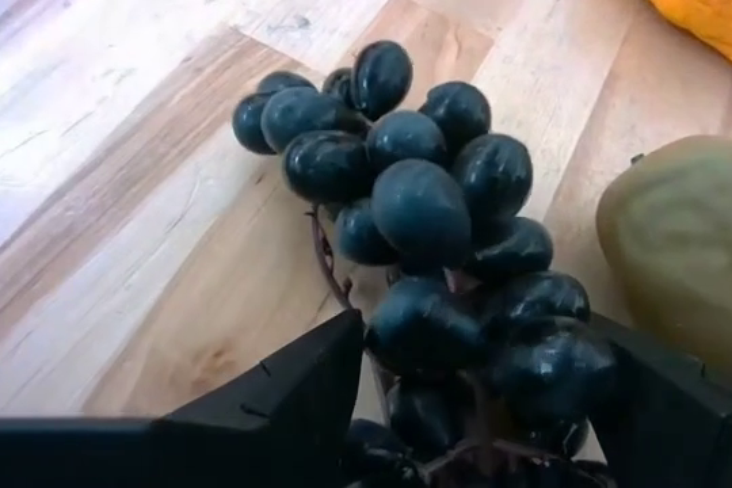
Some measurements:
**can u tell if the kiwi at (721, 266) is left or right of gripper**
Going by the photo, right.

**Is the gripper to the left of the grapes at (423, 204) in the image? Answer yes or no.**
No

